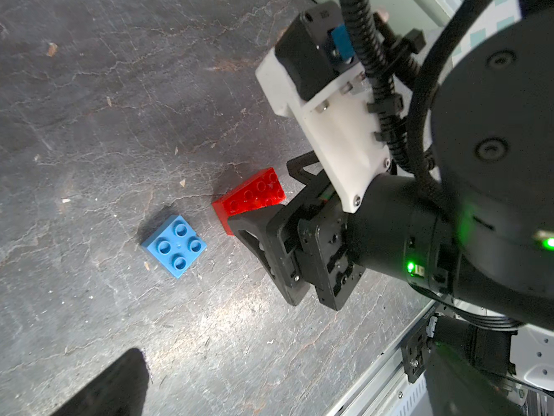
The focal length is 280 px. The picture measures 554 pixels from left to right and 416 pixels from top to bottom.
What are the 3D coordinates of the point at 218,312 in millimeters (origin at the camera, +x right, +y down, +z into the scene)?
(-51, 85, 245)

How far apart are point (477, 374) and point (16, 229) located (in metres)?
0.23

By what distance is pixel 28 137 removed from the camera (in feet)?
0.56

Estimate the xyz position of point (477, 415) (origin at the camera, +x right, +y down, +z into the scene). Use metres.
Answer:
(0.050, 0.048, 0.068)

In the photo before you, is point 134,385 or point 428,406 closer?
point 134,385

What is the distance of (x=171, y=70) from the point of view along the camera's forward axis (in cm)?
22.5

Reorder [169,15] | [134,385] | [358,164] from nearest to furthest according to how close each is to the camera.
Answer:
[134,385], [358,164], [169,15]

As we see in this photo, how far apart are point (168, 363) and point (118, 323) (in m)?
0.05

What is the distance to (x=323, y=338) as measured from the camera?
329 mm

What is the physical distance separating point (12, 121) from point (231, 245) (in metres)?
0.16

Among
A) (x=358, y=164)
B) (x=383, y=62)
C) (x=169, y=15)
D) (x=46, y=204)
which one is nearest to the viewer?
(x=383, y=62)

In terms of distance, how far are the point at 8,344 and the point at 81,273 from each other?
48 millimetres

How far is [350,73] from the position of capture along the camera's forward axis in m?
0.14

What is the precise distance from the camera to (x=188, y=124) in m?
0.23

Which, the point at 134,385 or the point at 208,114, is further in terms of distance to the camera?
the point at 208,114

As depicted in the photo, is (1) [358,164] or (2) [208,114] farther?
(2) [208,114]

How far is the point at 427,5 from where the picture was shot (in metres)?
0.30

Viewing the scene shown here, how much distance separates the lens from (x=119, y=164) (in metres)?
0.20

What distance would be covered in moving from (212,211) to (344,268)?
0.12 m

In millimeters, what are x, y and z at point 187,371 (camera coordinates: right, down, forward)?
(-71, 123, 227)

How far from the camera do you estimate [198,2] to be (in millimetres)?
240

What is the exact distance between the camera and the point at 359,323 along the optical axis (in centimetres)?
37.2

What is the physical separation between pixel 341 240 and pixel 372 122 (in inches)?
2.52
